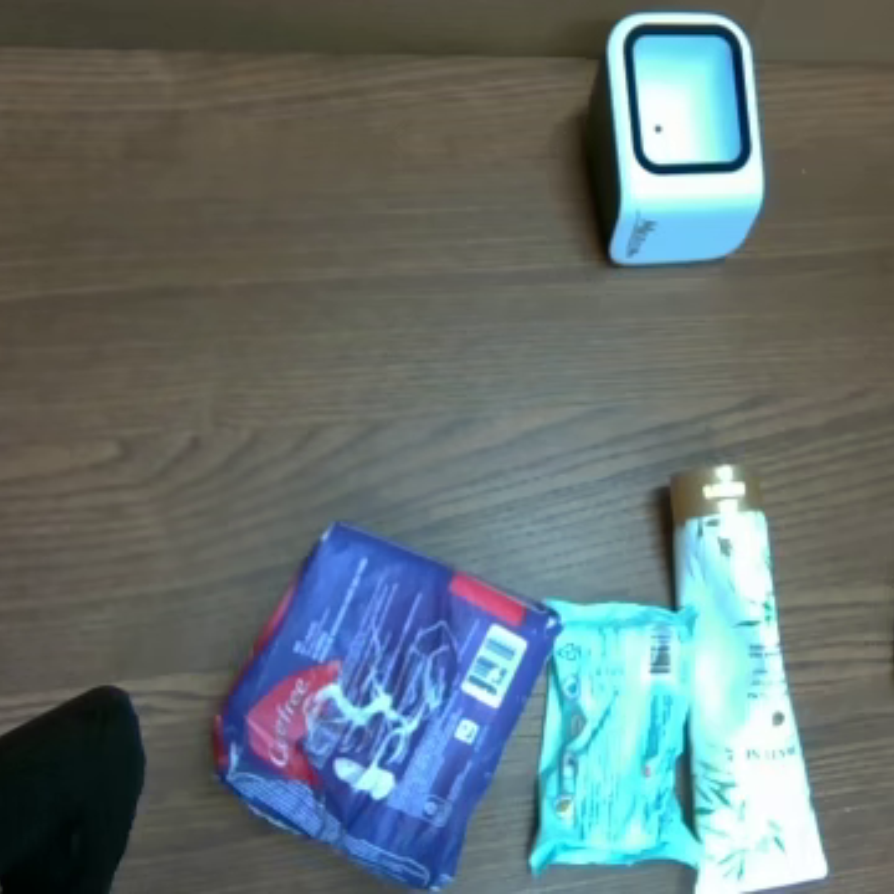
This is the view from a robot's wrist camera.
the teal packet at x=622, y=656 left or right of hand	Right.
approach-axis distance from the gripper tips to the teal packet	24.8cm.
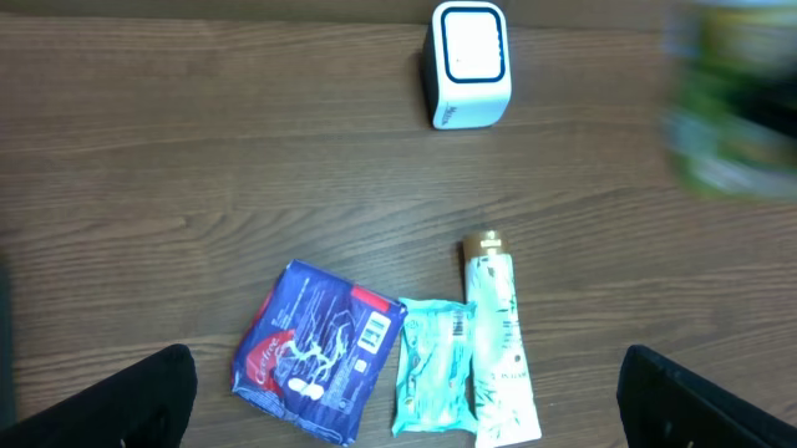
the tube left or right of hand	Right.
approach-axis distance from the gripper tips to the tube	21.3cm.
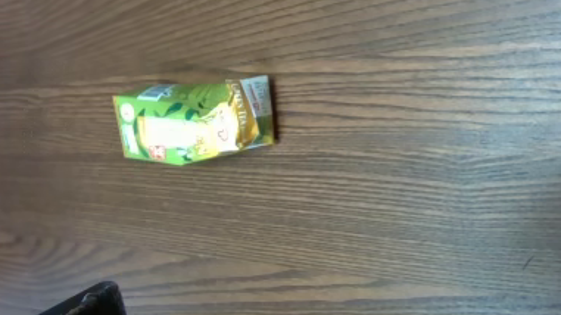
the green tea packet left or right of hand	Left.
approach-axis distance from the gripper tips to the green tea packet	25.3cm.
